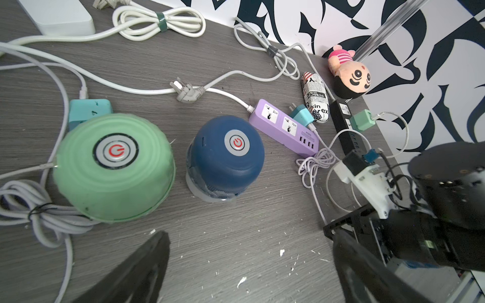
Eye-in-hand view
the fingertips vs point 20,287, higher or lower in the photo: higher
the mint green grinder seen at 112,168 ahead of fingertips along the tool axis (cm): 4.3
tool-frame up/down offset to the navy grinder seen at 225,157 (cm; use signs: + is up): 0.3
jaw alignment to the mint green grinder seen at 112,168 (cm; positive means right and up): -10.0, 1.7
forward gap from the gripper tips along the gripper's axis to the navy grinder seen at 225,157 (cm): 8.2
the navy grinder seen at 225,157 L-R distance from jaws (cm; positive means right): -2.1
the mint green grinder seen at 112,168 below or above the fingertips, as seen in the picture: above
